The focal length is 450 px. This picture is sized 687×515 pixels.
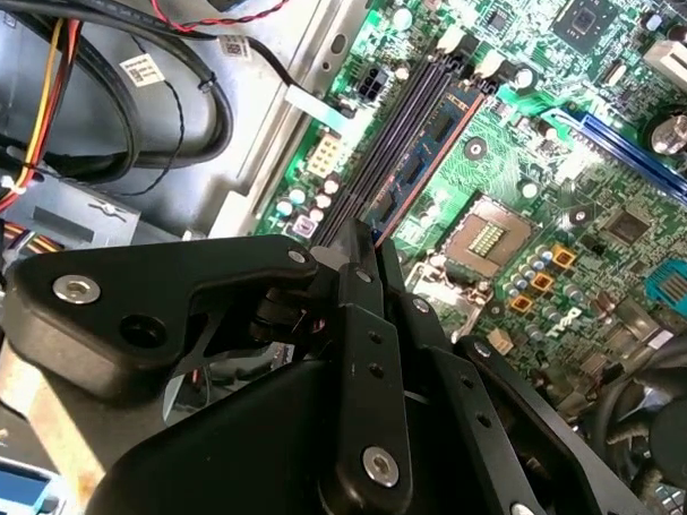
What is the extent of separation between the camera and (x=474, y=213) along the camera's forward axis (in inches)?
9.78

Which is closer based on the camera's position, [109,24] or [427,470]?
[427,470]

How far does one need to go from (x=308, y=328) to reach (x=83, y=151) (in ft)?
0.65

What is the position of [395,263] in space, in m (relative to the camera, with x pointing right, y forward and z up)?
(0.017, 0.145, -0.002)

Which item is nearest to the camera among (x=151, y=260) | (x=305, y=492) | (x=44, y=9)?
(x=305, y=492)

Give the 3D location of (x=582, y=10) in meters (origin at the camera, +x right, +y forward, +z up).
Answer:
(0.108, 0.201, 0.112)

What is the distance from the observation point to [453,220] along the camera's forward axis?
9.94 inches

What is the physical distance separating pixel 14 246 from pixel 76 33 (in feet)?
0.33

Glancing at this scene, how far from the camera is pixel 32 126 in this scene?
0.767 feet

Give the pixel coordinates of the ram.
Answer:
[436, 129]

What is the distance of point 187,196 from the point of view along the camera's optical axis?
0.26 meters

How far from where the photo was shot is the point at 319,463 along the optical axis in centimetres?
6.5

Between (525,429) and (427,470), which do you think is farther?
(525,429)

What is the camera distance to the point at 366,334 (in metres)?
0.09

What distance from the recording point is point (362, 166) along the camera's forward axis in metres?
0.23

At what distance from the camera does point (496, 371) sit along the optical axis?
0.353ft

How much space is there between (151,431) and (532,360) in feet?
0.95

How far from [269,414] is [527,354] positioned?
0.892ft
